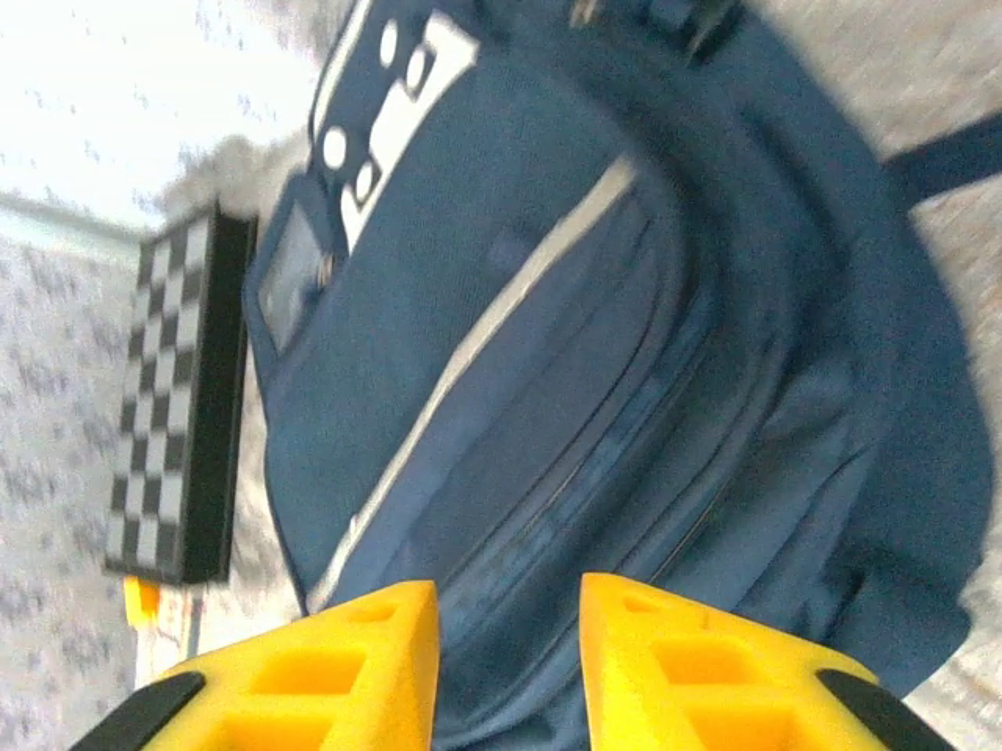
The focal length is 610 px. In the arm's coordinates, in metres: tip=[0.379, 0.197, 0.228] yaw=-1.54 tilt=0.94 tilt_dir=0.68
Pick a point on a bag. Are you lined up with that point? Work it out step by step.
Bag: pixel (597, 305)
Going straight down, the gripper lands at: (751, 569)
Error right in the image ≈ -0.020 m
Error up in the image ≈ 0.073 m
Image right, in the arm's axes = (cos(yaw), sin(yaw)) = (cos(-1.54), sin(-1.54)) = (0.031, -1.000)
Image up, in the arm's axes = (-sin(yaw), cos(yaw)) = (1.000, 0.031)
Move = error right · image right + error up · image up = -0.020 · (0.031, -1.000) + 0.073 · (1.000, 0.031) = (0.072, 0.022) m
Goal = tip + move = (0.379, 0.197) + (0.072, 0.022) = (0.451, 0.219) m
Distance to move = √(0.072² + 0.022²) = 0.075 m
Lined up (within 0.02 m)? 0.075 ≥ 0.02, so no
